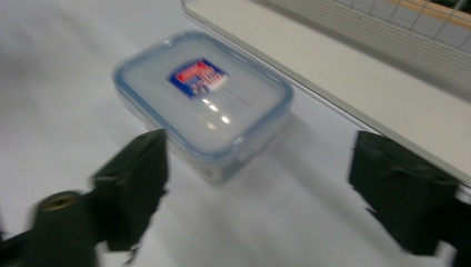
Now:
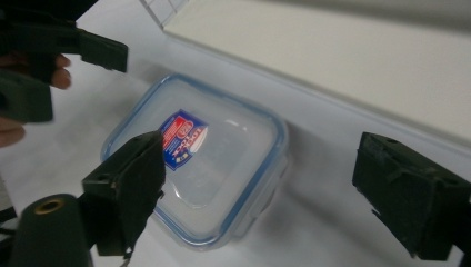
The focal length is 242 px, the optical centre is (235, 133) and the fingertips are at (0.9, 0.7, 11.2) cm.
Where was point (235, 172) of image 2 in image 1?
[245, 112]
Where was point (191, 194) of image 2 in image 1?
[203, 119]
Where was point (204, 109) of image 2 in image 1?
[225, 64]
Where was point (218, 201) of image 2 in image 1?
[227, 129]
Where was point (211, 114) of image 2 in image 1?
[230, 69]
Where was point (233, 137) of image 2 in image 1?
[248, 88]
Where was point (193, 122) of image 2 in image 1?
[214, 68]
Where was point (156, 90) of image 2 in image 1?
[177, 39]
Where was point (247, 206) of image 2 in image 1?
[248, 141]
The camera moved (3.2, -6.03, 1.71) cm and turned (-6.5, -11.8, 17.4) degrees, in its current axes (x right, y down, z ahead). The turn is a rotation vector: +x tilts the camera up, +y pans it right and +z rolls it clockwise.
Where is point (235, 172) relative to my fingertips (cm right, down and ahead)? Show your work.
In image 1: (245, 112)
Lens distortion: small
With the camera's turn undone = (245, 112) rotated by (6.5, 11.8, -17.4) degrees = (285, 73)
Shift in y = 73 - 172 = -99 px
Pixels from centre = 73 - 133 = -60 px
Depth = (focal length * move down - pixels from centre * move ahead) / shift = (242 * (-6.03) - (-60) * 1.71) / (-99) = (-1459.26 - (-102.6)) / (-99) = -1356.66 / (-99) = 13.7 cm
Right of the camera = (x - centre x) * depth / focal length = (235 - 235) * 13.7 / 242 = 0.0 cm
Down from the camera = (y - centre y) * depth / focal length = (172 - 133) * 13.7 / 242 = 2.2 cm
From the fingertips = (right, down, depth) - fingertips = (0.0, 2.2, 13.7) - (0.9, 0.7, 11.2) = (-0.9, 1.5, 2.5) cm
Would closing now pinch that exact spot? no
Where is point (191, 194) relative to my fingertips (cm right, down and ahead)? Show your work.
In image 1: (203, 119)
Lens distortion: small
With the camera's turn undone = (203, 119) rotated by (6.5, 11.8, -17.4) degrees = (245, 94)
Shift in y = 94 - 194 = -100 px
Pixels from centre = 94 - 133 = -39 px
Depth = (focal length * move down - pixels from centre * move ahead) / shift = (242 * (-6.03) - (-39) * 1.71) / (-100) = (-1459.26 - (-66.69)) / (-100) = -1392.57 / (-100) = 13.9 cm
Right of the camera = (x - centre x) * depth / focal length = (191 - 235) * 13.9 / 242 = -2.5 cm
Down from the camera = (y - centre y) * depth / focal length = (194 - 133) * 13.9 / 242 = 3.5 cm
From the fingertips = (right, down, depth) - fingertips = (-2.5, 3.5, 13.9) - (0.9, 0.7, 11.2) = (-3.4, 2.8, 2.7) cm
Would closing now pinch that exact spot? no
